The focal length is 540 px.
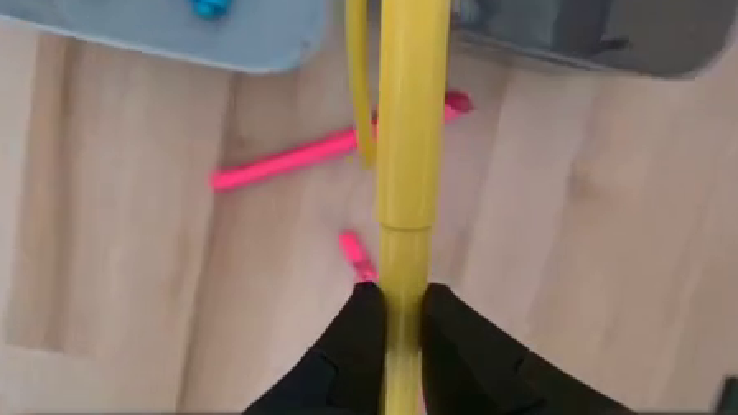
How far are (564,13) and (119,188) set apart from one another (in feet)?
0.789

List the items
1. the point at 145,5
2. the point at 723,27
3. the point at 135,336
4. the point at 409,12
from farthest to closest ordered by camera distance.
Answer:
the point at 135,336 → the point at 145,5 → the point at 723,27 → the point at 409,12

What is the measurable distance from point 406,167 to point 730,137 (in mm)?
287

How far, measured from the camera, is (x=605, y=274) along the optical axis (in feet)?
0.986

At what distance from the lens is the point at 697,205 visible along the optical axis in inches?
11.83

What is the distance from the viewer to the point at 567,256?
296mm

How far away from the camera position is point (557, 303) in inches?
11.81

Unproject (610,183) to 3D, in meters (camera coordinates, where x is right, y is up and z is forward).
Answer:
(0.131, 0.013, 0.292)

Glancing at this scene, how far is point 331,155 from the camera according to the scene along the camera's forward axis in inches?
10.52

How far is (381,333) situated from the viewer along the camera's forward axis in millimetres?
82

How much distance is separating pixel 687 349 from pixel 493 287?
0.128 metres

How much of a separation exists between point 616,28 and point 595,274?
13.0 cm

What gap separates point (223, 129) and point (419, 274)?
0.645 feet

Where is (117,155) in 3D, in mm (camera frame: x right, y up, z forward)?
(-124, 26, 261)

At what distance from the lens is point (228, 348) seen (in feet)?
0.926

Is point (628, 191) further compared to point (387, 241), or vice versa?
point (628, 191)

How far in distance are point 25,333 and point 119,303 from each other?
5.1 centimetres

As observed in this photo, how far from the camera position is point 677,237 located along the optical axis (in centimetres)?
30.2

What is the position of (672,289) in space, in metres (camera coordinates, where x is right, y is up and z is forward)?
(0.175, -0.047, 0.307)

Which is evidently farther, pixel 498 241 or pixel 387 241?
pixel 498 241

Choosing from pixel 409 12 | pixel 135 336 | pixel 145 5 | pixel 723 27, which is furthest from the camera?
pixel 135 336

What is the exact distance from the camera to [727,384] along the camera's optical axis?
1.055ft

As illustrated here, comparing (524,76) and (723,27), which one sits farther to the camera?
(524,76)
